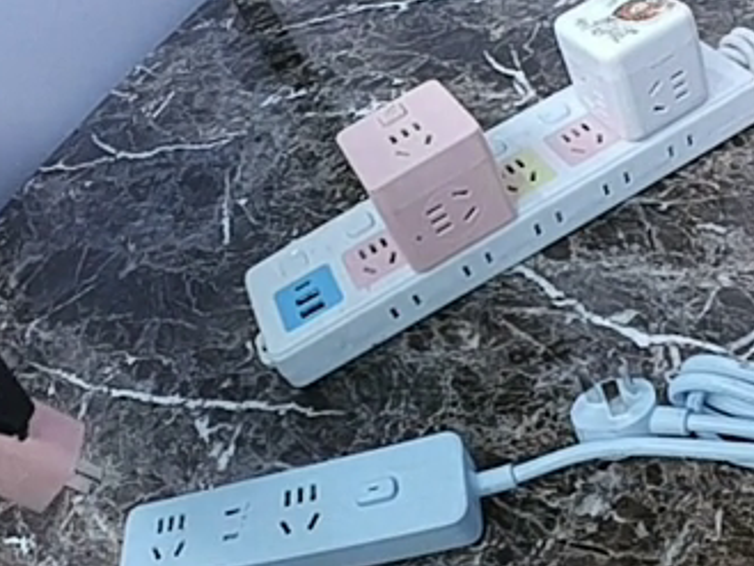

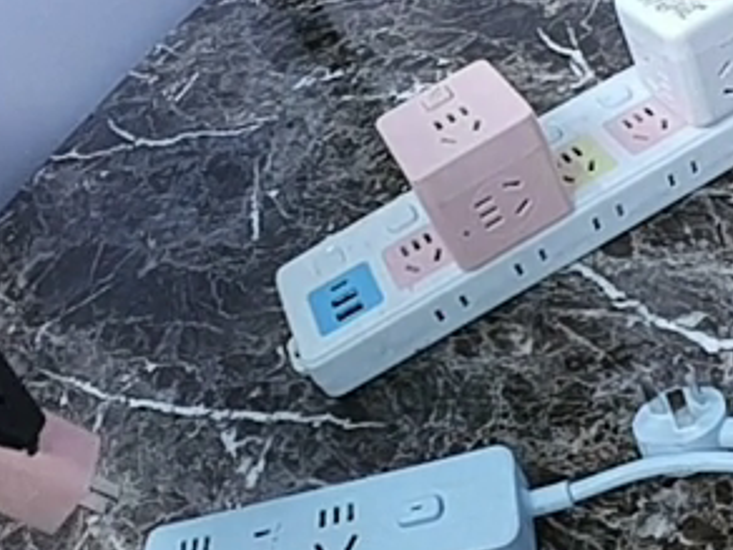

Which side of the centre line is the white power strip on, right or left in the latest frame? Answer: right
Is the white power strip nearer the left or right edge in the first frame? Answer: right
